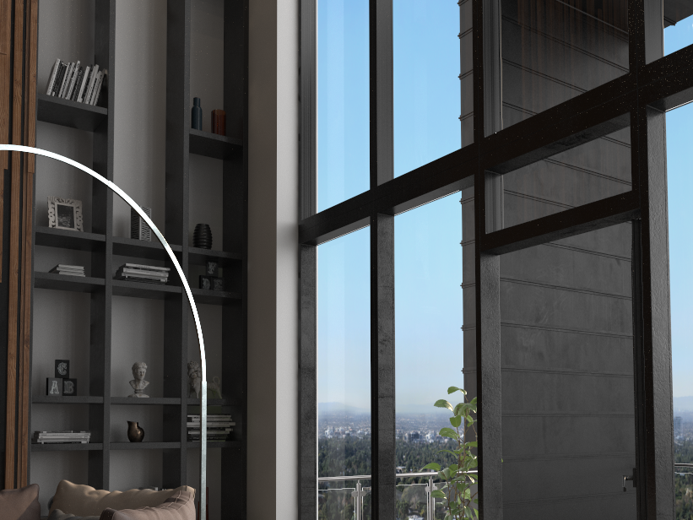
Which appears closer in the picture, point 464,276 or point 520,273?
point 464,276

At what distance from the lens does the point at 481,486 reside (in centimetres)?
335

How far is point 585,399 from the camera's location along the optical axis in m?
7.34

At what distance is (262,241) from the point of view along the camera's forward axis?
514 centimetres

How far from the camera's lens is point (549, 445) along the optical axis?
695 cm

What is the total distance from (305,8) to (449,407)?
305cm

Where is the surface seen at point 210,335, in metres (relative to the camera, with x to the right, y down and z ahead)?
(-0.99, 0.55, 5.38)

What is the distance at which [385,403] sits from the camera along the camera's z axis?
13.5 feet

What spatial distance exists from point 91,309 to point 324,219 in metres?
1.66

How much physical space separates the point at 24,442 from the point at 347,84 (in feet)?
9.67

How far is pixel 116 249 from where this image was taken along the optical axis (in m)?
4.96

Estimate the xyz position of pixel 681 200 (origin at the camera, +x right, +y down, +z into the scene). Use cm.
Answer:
(126, -22, 288)

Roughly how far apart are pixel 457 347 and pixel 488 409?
43cm

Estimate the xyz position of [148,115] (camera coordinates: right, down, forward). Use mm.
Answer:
(-1401, -1002, 5454)

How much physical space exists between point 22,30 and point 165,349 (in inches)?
82.7

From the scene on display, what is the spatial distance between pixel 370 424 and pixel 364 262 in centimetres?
101

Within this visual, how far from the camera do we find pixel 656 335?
2.77 meters

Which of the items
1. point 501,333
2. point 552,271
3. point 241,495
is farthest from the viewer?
point 552,271

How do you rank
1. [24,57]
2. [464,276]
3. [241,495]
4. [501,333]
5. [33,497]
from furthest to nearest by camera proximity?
[501,333] → [241,495] → [24,57] → [464,276] → [33,497]

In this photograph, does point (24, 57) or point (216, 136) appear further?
point (216, 136)

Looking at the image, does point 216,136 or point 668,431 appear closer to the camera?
point 668,431

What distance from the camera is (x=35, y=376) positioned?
4645mm

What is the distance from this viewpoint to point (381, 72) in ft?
14.9
